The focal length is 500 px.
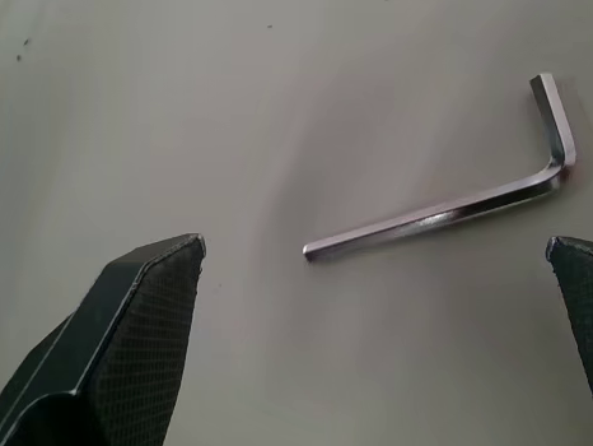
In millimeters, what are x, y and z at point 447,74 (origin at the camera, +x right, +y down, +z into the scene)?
(39, -38, 128)

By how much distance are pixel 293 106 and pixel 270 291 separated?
0.182ft

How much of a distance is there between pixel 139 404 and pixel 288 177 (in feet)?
0.293

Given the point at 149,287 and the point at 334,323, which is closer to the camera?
the point at 149,287

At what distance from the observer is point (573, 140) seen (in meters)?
0.110

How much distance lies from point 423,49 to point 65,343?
11.2cm

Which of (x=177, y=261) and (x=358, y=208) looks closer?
(x=177, y=261)

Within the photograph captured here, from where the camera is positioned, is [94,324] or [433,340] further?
[433,340]

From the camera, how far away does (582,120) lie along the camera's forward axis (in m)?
0.110

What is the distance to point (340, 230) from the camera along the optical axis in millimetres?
136

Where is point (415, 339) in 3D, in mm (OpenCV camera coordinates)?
(28, 27, 117)

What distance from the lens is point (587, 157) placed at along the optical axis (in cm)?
10.8

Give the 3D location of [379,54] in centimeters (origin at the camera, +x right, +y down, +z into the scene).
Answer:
(2.3, -4.7, 14.0)

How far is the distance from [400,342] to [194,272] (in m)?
0.053

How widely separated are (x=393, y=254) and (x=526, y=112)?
0.046 m

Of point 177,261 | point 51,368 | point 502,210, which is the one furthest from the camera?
point 502,210

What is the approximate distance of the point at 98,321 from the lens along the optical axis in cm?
6.5

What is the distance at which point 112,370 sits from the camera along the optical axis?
0.062 metres

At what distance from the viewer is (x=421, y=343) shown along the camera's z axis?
116mm

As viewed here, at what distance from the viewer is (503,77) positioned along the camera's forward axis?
12.1cm

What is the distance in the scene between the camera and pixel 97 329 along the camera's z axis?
2.53 inches

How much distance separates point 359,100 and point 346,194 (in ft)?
0.089

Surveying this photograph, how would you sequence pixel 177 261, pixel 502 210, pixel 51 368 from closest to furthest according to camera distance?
pixel 51 368 < pixel 177 261 < pixel 502 210
